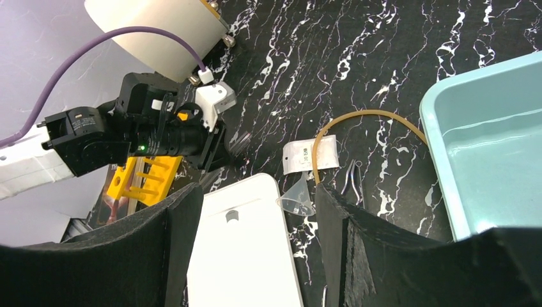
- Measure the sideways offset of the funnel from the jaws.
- Right: 42 millimetres
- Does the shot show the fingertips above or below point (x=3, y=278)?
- Above
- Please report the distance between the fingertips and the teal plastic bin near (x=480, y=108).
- 297 millimetres
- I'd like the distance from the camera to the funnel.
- 470 millimetres
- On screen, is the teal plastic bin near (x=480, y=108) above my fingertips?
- Yes
